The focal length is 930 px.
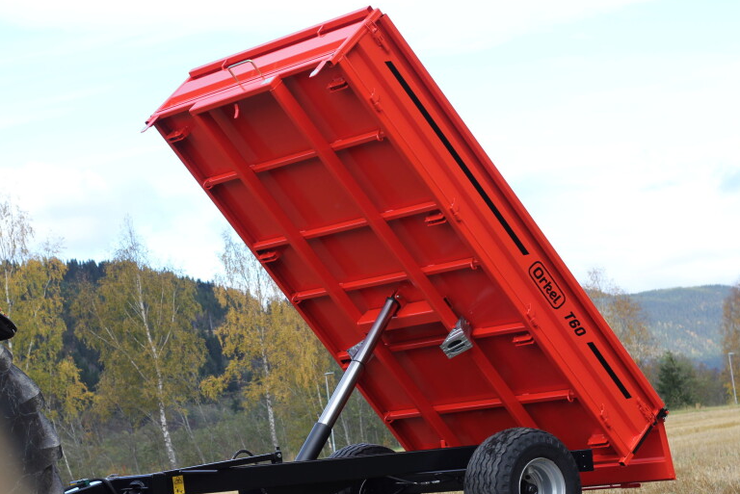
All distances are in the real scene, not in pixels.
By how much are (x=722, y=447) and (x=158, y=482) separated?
11.7 m

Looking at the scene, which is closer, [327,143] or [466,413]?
[327,143]

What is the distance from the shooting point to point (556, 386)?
20.8ft

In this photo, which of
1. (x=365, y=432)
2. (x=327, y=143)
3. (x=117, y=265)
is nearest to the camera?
(x=327, y=143)

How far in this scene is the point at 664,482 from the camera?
29.5 ft

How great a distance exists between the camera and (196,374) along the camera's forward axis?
37528 mm

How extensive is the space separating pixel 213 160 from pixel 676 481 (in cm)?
524

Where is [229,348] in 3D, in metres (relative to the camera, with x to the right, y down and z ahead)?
(-5.85, 4.22, 38.63)

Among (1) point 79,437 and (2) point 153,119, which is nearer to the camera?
(2) point 153,119

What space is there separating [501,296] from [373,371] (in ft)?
4.84

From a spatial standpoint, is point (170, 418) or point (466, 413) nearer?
point (466, 413)

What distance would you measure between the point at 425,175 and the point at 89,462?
40.2 metres

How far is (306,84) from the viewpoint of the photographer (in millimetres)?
5656

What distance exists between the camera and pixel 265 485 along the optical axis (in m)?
5.38

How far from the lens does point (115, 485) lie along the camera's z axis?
16.5 ft

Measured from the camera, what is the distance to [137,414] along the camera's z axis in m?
38.7

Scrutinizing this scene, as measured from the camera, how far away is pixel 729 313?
73513mm

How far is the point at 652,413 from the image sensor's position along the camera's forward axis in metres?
6.66

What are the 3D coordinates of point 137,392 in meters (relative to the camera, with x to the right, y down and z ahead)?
(-9.18, 5.74, 36.41)

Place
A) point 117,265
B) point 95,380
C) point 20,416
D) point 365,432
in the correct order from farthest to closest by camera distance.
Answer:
point 95,380 → point 365,432 → point 117,265 → point 20,416

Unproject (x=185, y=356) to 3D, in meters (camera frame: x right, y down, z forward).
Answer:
(-7.32, 4.36, 36.70)

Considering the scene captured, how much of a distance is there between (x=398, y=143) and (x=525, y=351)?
5.67ft

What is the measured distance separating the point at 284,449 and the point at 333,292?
1540 inches
